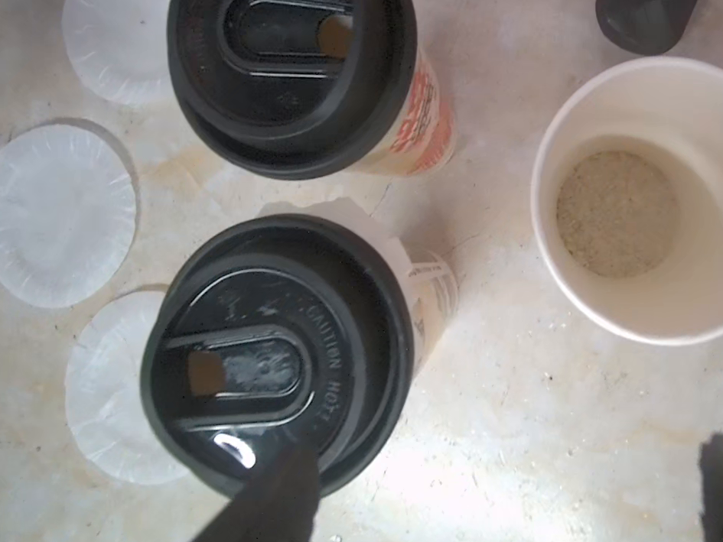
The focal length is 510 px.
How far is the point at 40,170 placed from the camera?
438 mm

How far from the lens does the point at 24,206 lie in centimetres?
44.5

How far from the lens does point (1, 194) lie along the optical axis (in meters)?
0.45

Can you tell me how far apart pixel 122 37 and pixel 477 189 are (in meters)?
0.28

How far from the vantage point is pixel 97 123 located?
428 millimetres

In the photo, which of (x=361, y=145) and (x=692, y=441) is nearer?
(x=361, y=145)

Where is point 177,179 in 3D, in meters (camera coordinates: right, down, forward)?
(-0.124, -0.064, 0.409)

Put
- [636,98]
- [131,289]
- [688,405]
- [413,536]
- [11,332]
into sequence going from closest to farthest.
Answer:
[636,98] → [688,405] → [413,536] → [131,289] → [11,332]

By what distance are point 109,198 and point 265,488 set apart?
0.38 m

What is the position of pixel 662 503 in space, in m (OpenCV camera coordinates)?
(0.189, 0.138, 0.307)

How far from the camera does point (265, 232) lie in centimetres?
18.6

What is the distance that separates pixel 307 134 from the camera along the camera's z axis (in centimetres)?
17.6

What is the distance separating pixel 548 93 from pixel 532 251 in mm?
100

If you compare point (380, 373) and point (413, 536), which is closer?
point (380, 373)

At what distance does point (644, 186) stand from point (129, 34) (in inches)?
14.79

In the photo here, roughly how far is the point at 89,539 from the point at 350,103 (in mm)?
385

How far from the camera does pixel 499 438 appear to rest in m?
0.34

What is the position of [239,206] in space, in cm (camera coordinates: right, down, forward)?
(-8.0, -4.5, 39.4)

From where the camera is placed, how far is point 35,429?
0.45 metres

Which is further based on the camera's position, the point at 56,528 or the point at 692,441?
the point at 56,528

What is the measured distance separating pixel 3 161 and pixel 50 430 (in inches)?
7.15

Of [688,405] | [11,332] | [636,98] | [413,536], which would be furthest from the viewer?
[11,332]

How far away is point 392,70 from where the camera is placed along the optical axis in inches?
6.99
